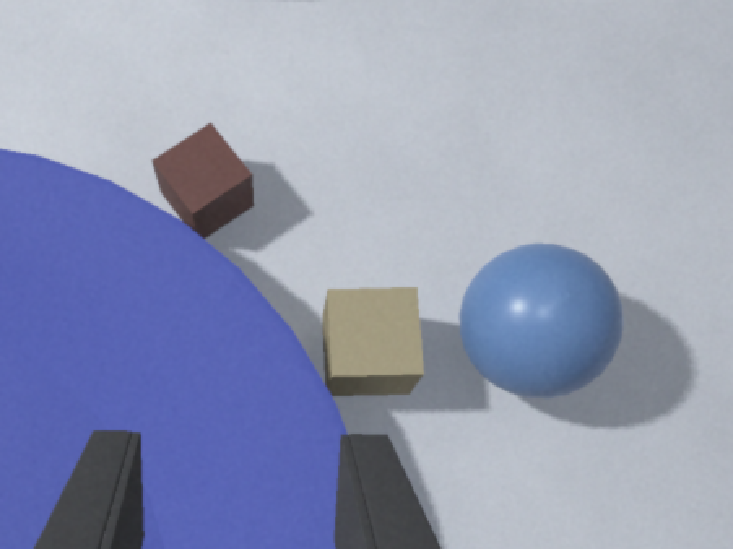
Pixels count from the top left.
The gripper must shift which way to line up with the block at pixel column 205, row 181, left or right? Left, as far as I can tell.
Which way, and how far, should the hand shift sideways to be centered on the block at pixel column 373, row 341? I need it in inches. Around 1.4 inches to the right.
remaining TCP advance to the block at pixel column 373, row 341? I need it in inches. About 3.8 inches.
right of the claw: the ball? yes
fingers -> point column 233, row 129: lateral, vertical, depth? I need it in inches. 0.1 inches to the left, 1.4 inches up and 6.5 inches forward in the gripper frame.
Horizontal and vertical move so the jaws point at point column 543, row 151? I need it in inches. 3.8 inches to the right and 1.1 inches up to line up with point column 543, row 151.
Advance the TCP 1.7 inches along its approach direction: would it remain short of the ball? yes
